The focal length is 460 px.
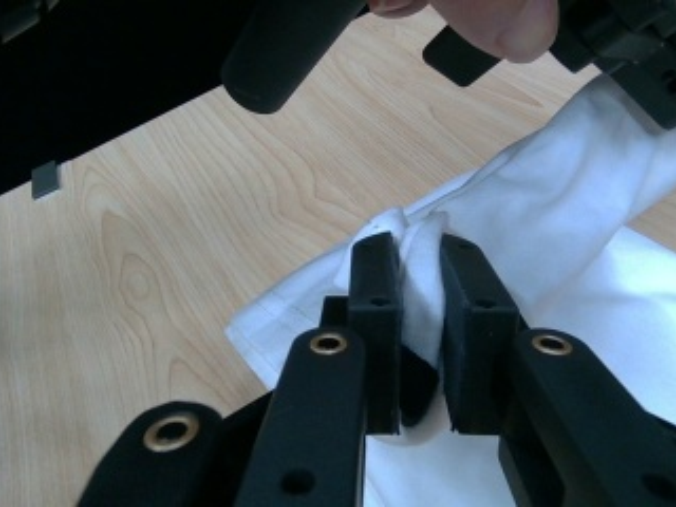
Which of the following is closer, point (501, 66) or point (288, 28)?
point (288, 28)

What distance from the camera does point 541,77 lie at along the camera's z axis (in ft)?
1.06

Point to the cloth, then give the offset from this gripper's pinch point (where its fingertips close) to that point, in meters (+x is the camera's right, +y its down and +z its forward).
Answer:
(571,212), offset (0.049, -0.018, 0.010)

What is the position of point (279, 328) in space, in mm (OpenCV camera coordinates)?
(-29, 37, 232)

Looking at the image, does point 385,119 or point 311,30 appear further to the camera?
point 385,119

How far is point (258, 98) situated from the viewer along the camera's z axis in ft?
0.49

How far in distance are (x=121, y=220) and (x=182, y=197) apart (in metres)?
0.04

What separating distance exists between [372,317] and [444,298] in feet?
0.07

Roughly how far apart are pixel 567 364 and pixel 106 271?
0.29m

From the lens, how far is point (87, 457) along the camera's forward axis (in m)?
0.22

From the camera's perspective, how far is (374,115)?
34.0cm

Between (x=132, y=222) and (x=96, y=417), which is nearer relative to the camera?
(x=96, y=417)

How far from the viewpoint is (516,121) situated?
29.8 cm

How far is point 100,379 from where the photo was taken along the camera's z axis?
24.4cm

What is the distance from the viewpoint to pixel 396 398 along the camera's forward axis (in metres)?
0.08

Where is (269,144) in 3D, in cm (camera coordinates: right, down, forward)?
(-5.1, -8.2, 34.8)

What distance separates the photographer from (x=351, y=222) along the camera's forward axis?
27.3cm

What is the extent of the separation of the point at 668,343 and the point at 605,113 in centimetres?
11.0
